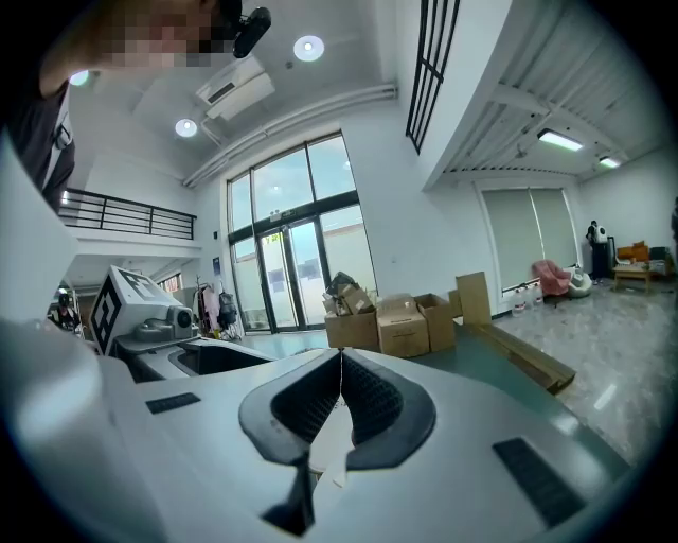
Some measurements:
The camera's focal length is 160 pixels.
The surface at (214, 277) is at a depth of 350.4 cm.
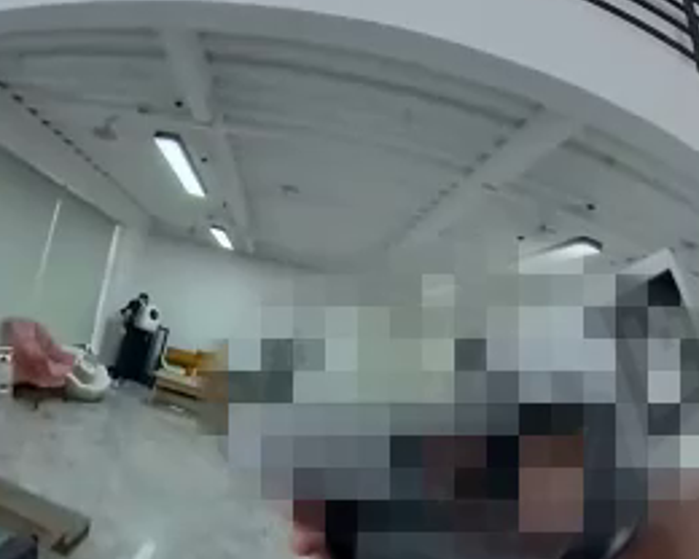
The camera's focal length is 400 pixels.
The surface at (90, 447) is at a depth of 277.6 cm.
